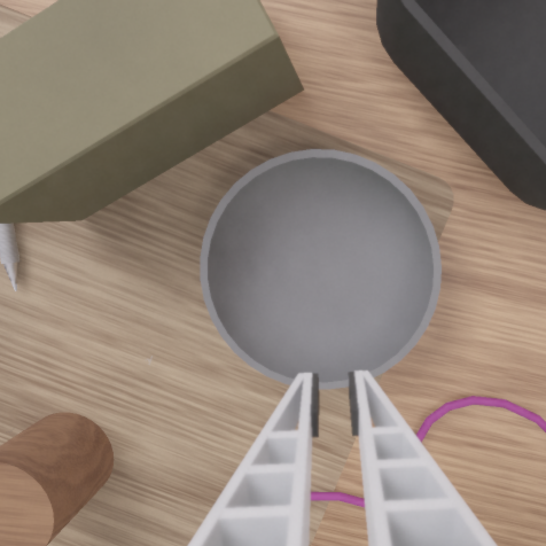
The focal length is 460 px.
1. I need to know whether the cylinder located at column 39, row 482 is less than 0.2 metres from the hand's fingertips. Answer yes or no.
Yes.
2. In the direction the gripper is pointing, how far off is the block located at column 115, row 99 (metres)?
It's 0.046 metres.
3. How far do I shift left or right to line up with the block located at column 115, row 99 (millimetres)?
Looks like 64 millimetres left.
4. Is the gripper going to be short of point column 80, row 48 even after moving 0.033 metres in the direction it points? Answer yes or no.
Yes.
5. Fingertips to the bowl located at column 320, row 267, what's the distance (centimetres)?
8.7 centimetres in a straight line.
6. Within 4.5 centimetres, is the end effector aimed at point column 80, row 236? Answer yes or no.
No.
